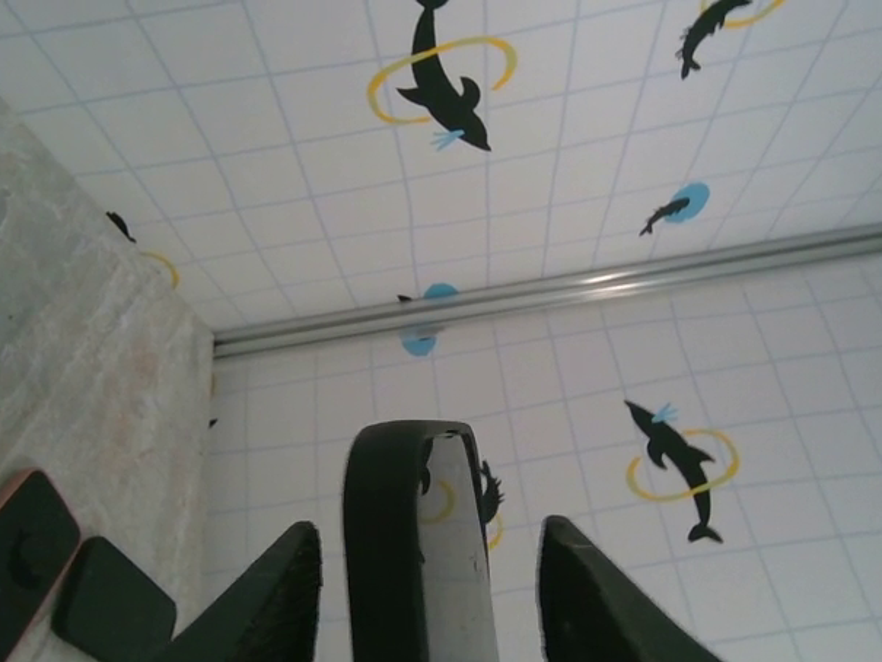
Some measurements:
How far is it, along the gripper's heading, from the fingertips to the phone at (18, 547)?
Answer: 18.7 cm
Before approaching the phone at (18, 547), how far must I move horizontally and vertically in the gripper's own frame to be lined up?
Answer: 25.6 cm left, 19.8 cm down
